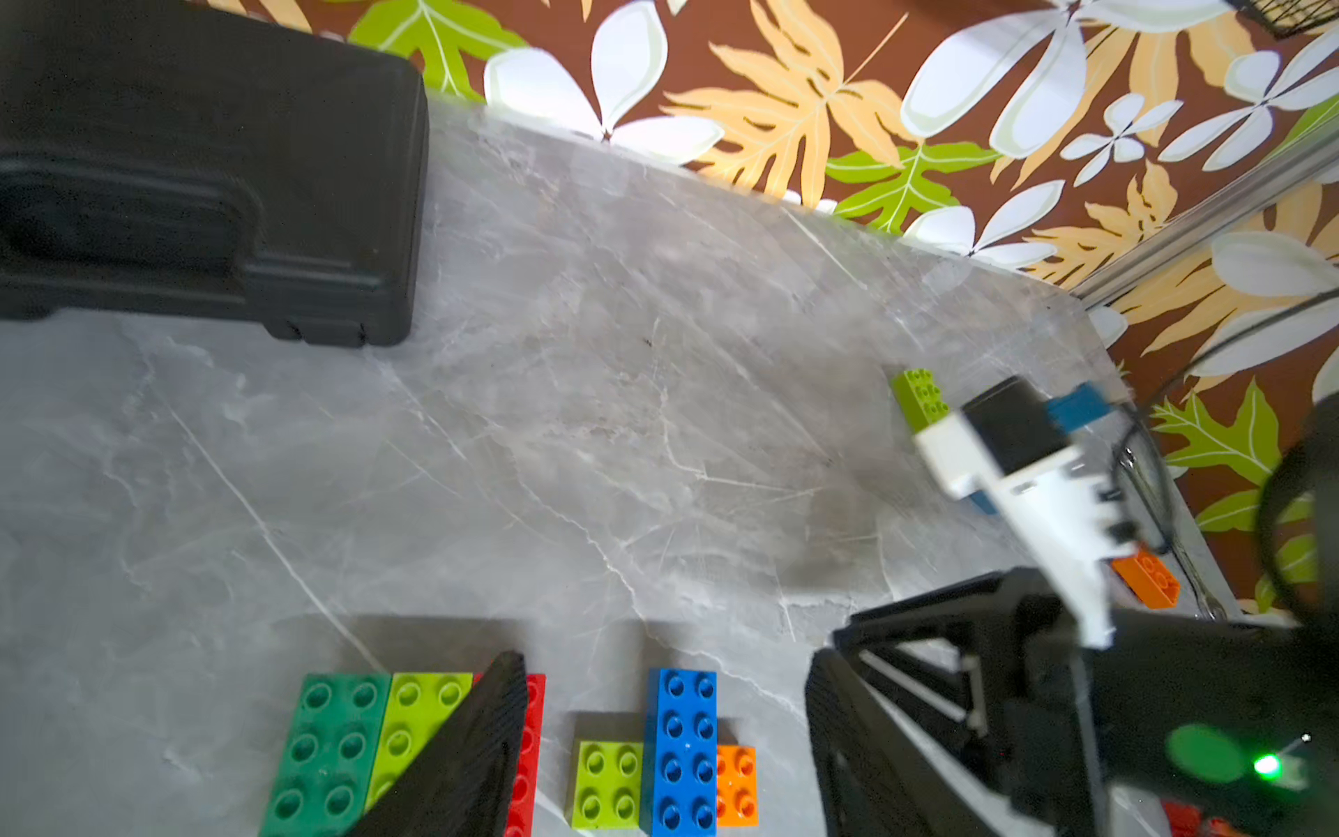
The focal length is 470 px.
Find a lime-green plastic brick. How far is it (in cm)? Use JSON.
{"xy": [607, 800], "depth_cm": 22.1}
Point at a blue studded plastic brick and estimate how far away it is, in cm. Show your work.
Location: (676, 765)
Opposite edges: (644, 752), (716, 754)
Span in the image = sqrt((716 - 644)**2 + (754 - 752)**2) = 72 px
Physical span ~ 3.5 cm
Distance = focal length * physical span / span in the image = 470 * 3.5 / 72 = 22.8 cm
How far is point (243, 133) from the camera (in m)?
0.246
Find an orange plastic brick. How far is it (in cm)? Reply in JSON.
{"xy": [1146, 573], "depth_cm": 42.6}
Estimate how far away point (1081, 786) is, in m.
0.147
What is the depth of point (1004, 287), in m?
0.608
